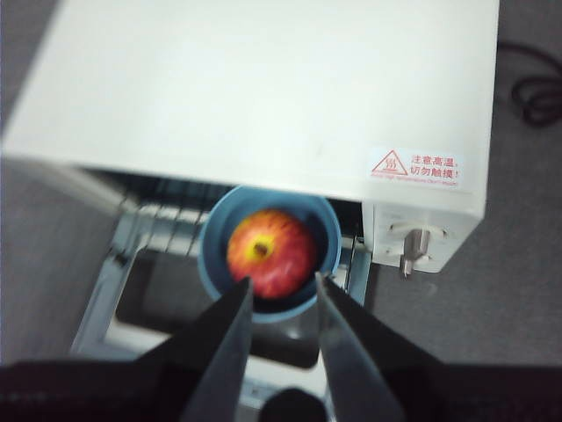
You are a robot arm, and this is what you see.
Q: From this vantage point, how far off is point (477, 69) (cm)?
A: 25.6 cm
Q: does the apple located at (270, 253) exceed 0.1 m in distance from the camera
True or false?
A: true
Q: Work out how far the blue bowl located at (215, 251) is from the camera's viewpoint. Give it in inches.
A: 13.3 in
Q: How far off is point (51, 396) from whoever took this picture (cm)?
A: 5.2 cm
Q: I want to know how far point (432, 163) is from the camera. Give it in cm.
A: 24.1 cm
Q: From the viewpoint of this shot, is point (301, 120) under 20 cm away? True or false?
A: false
